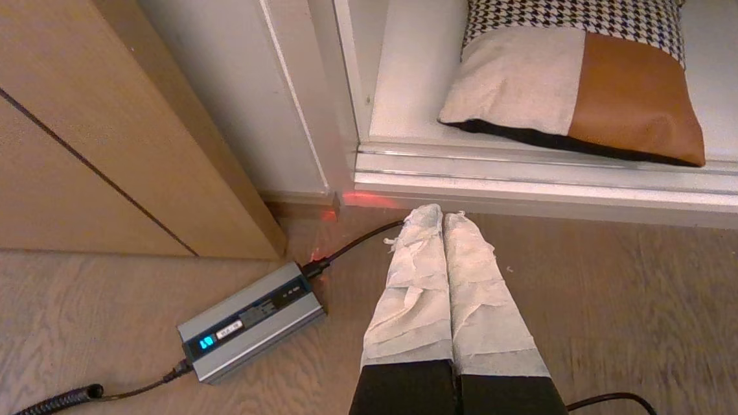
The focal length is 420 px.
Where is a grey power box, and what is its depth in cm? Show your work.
Location: (243, 325)
Opposite edges: (187, 359), (311, 288)
Size in pixels = sqrt((311 - 187)^2 + (359 - 288)^2) = 143 px
True size ≈ 21.1 cm
Depth = focal length * true size / size in pixels = 420 * 21.1 / 143 = 62.0 cm
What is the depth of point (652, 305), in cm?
70.9
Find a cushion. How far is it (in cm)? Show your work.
Location: (568, 85)
Opposite edges: (453, 83), (685, 83)
Size in pixels = 685 - 453 = 232 px
True size ≈ 37.5 cm
Depth = focal length * true size / size in pixels = 420 * 37.5 / 232 = 67.9 cm
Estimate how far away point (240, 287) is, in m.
0.741
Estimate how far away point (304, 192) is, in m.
0.748
